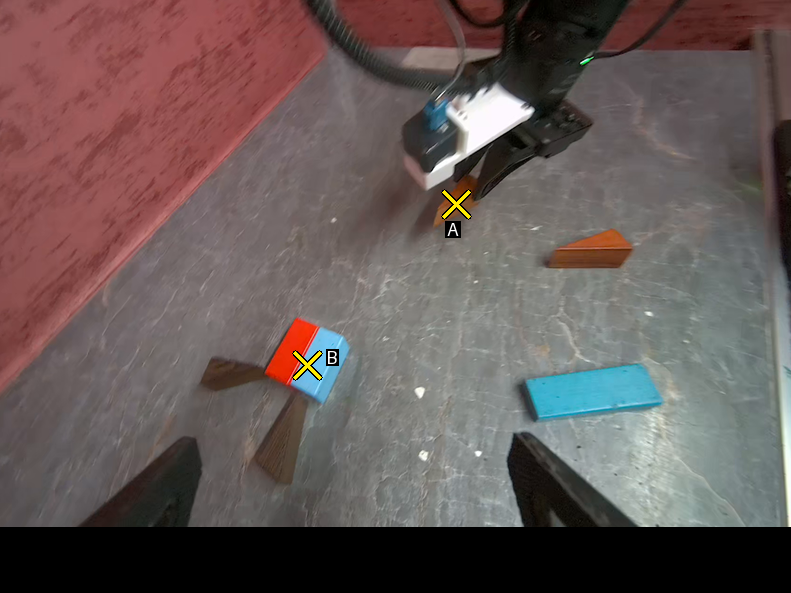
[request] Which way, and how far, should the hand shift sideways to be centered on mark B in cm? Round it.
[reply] The off-center distance of mark B from the gripper centerline is 4 centimetres to the left.
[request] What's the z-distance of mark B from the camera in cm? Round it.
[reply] The camera sees mark B at a depth of 30 centimetres.
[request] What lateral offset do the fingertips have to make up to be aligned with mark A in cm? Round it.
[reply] The side offset from the fingertips to mark A works out to 11 centimetres to the right.
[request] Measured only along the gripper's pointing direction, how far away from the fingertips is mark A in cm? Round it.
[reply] Only counting the approach direction, mark A is forward of the fingertip plane by 26 centimetres.
